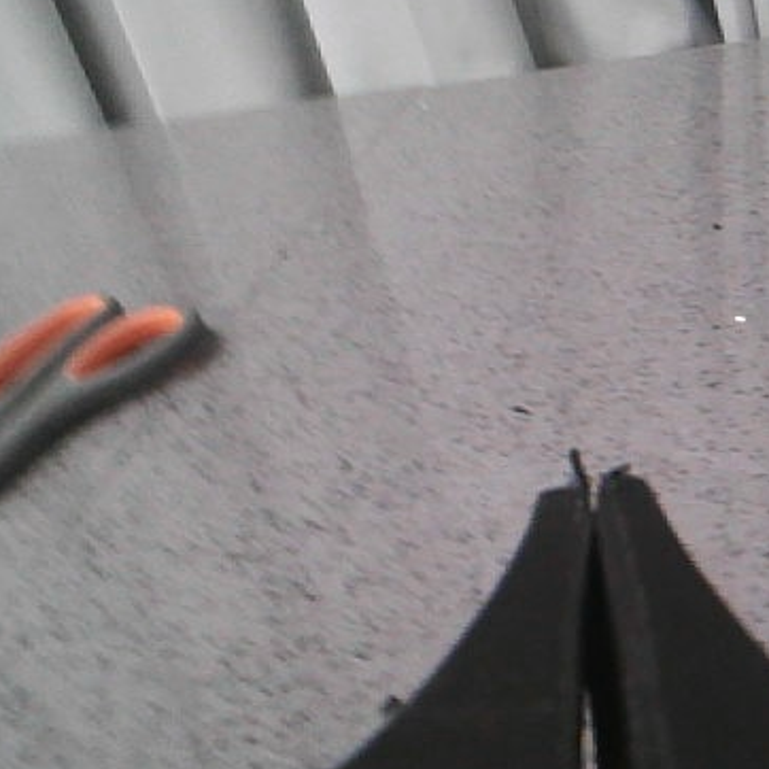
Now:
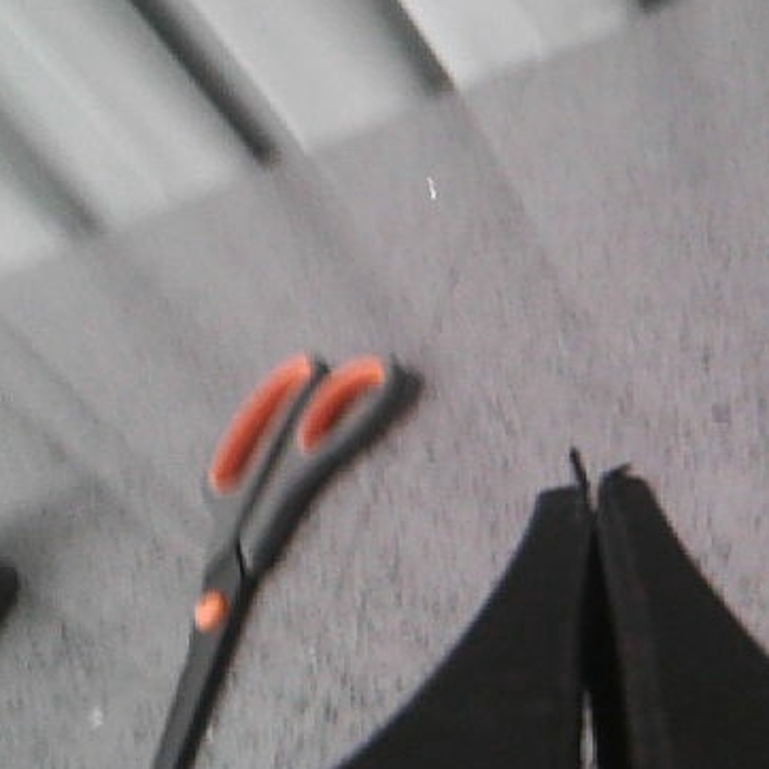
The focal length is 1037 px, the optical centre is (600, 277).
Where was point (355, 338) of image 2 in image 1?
[158, 294]
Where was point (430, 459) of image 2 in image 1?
[206, 412]
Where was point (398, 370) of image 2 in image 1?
[197, 324]
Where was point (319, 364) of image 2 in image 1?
[114, 303]
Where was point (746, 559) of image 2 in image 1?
[511, 539]
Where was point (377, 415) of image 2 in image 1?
[162, 362]
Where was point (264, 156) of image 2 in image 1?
[115, 118]
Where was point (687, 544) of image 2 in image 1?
[455, 519]
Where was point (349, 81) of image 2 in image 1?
[225, 66]
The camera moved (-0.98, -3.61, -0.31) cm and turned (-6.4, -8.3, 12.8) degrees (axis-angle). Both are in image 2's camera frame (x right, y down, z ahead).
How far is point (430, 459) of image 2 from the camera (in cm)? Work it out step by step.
In image 1: (206, 412)
Lens distortion: small
With the camera's turn undone = (206, 412) rotated by (6.4, 8.3, -12.8) degrees = (397, 356)
Parallax in y = 356 - 459 = -103 px
Pixels from centre = 356 - 277 = 79 px
Depth = (focal length · move down - pixels from centre · move ahead) / parallax = (1037 · (-3.61) - 79 · (-0.31)) / (-103) = (-3743.57 - (-24.49)) / (-103) = -3719.08 / (-103) = 36.1 cm
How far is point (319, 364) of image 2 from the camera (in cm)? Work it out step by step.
In image 1: (114, 303)
Lens distortion: small
With the camera's turn undone = (114, 303) rotated by (6.4, 8.3, -12.8) degrees = (290, 275)
Parallax in y = 275 - 364 = -89 px
Pixels from centre = 275 - 277 = -2 px
Depth = (focal length · move down - pixels from centre · move ahead) / parallax = (1037 · (-3.61) - (-2) · (-0.31)) / (-89) = (-3743.57 - 0.62) / (-89) = -3744.19 / (-89) = 42.1 cm
